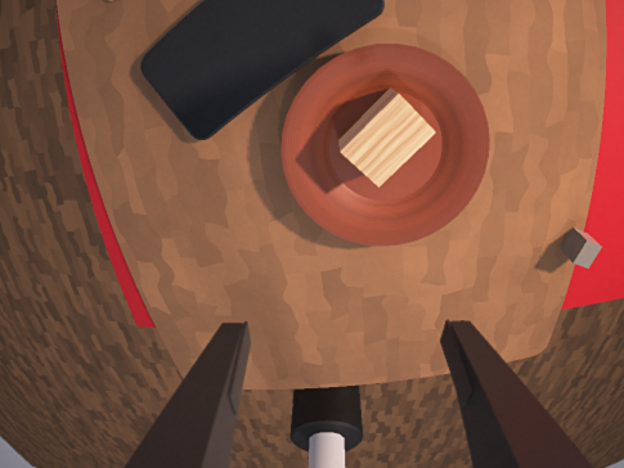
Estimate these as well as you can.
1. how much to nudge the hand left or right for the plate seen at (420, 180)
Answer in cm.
Right 6.1 cm
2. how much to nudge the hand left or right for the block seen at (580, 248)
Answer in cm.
Right 21.4 cm
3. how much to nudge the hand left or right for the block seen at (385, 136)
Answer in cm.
Right 2.8 cm
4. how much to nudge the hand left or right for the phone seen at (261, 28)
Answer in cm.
Left 4.6 cm
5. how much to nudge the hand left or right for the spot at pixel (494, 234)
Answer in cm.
Right 13.4 cm
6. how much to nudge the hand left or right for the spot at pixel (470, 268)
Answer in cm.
Right 11.8 cm
